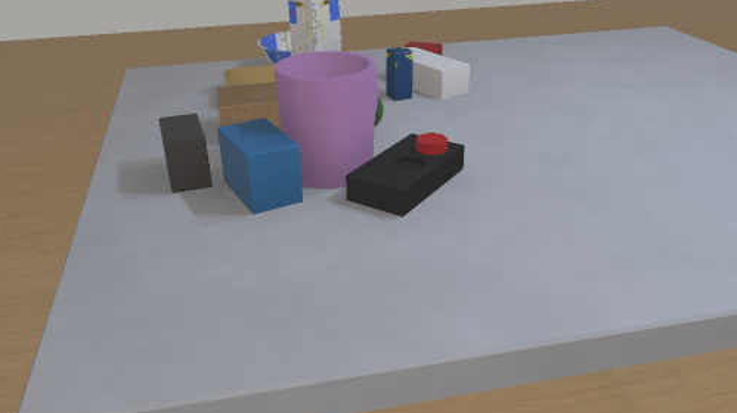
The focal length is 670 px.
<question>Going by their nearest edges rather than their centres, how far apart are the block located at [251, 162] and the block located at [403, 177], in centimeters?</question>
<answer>3.4</answer>
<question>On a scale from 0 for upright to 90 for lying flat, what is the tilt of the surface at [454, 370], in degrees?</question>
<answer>0</answer>
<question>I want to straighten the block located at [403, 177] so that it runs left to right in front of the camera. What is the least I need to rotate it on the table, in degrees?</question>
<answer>57</answer>
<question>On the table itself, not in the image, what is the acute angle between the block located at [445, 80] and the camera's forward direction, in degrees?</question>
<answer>36</answer>
